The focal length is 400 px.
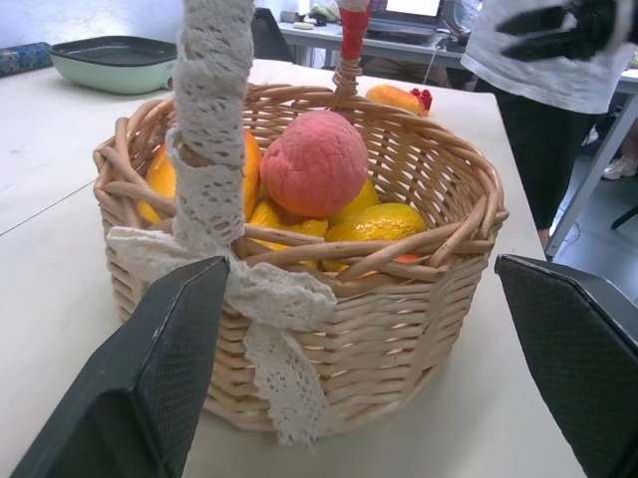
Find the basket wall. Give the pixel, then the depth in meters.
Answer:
(379, 330), 0.136 meters

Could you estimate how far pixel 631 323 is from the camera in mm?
62

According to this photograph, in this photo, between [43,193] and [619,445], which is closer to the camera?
[619,445]

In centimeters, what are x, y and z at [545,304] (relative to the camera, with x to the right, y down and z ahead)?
(4.7, 1.3, 8.0)

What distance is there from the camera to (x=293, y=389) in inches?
5.49

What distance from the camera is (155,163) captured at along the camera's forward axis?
0.679 feet

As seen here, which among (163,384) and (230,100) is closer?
(163,384)

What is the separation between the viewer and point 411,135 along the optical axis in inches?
9.88

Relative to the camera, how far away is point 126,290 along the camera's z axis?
0.148 m

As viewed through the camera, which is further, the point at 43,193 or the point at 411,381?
the point at 43,193

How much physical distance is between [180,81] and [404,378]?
13.7cm

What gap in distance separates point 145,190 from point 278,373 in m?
0.078

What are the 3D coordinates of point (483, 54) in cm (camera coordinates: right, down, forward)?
(39.1, -44.2, 92.0)

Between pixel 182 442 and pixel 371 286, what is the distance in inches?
2.73

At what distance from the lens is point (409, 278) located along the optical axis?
0.127m

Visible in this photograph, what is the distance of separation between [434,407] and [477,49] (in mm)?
965

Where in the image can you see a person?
[568,70]

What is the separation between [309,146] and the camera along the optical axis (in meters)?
0.187

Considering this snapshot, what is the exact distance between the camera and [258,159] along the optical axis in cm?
22.8
